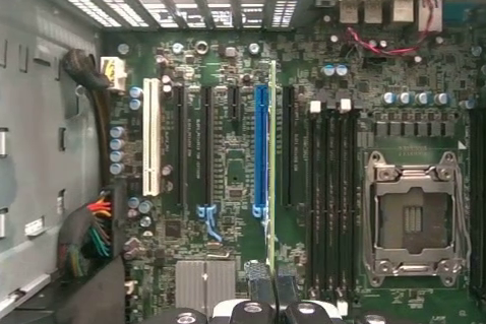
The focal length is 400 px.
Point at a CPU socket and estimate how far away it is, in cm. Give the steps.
Location: (416, 236)
Edge pixels: (416, 166), (416, 275)
Apparent size = 275 − 166 = 109 px
Actual size ≈ 8.3 cm
Distance from the camera = focal length × actual size / apparent size = 400 × 8.3 / 109 = 30.5 cm
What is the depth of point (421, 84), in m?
0.31
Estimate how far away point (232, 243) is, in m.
0.31
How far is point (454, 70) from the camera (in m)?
0.31
